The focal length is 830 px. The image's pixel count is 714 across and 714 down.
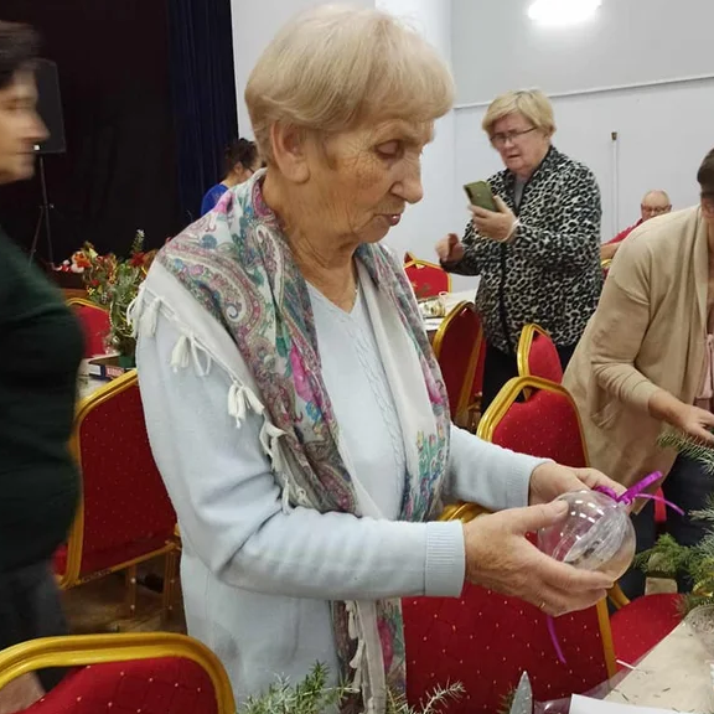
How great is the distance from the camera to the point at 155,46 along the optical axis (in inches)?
258

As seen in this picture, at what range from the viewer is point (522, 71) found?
5.88 metres

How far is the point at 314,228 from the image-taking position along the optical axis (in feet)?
3.49

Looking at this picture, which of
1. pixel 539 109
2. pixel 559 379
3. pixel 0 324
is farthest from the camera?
pixel 539 109

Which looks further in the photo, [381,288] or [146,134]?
[146,134]

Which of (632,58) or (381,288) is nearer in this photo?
(381,288)

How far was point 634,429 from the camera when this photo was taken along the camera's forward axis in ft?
6.51

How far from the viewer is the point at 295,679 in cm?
108

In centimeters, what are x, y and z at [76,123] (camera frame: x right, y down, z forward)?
(-246, -205, 731)

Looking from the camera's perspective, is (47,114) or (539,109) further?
(47,114)

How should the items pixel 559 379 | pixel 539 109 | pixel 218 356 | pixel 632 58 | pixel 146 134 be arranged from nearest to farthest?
pixel 218 356
pixel 559 379
pixel 539 109
pixel 632 58
pixel 146 134

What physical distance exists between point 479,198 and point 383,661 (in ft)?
6.14

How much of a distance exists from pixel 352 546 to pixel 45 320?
610 millimetres

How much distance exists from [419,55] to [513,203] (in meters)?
1.99

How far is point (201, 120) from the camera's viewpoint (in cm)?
633

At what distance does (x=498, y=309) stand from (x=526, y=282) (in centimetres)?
14

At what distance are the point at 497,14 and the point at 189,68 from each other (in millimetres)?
2308

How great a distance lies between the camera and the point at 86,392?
2.43 metres

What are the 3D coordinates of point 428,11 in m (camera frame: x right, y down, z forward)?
(0.51, -2.46, 5.87)

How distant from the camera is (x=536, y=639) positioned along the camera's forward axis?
1253mm

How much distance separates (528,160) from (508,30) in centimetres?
350

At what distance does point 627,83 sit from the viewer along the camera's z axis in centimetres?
543

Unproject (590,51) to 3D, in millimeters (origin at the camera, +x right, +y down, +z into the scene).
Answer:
(1579, -2065, 5555)
